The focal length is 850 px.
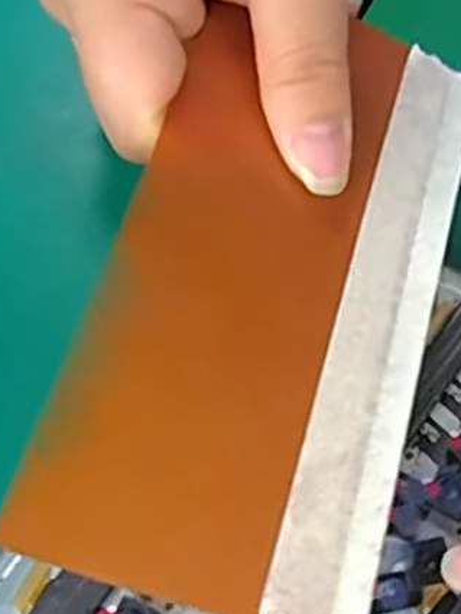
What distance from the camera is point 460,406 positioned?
0.187 metres

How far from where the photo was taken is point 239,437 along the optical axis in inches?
6.00

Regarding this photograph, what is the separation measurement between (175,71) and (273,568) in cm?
9.6

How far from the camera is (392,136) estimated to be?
191 mm

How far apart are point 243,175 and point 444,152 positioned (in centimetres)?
5.2

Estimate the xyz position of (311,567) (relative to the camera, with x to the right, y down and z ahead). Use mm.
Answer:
(15, 46, 155)

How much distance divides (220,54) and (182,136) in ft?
0.079

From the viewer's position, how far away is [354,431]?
0.166 meters

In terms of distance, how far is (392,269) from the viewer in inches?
7.11

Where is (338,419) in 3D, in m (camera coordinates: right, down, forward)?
(0.021, 0.021, 0.165)

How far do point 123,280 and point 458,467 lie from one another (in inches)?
3.21

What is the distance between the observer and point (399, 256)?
0.182 meters

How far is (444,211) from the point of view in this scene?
7.38 inches

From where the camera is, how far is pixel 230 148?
0.571 ft

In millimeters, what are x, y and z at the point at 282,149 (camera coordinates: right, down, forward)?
(11, -33, 175)

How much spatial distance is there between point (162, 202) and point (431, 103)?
0.075 meters

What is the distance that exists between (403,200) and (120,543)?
0.313 feet

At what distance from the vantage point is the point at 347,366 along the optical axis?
169 millimetres
